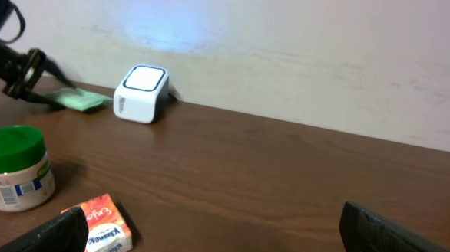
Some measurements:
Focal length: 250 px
Turn the picture a quarter turn counterclockwise: would the jar be above or below the crinkly orange-and-white packet near (109, 242)? Format: JSON
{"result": "below"}

If the aim is to nudge the jar so it ends up nearer the crinkly orange-and-white packet near (109, 242), should the gripper contact the jar on its right or left side from the camera's perspective? Format: JSON
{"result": "left"}

A graduated filter darkens the photo progressively toward its top edge. Which of the crinkly orange-and-white packet near (109, 242) or the jar gets darkened more? Format: JSON
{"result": "the jar"}

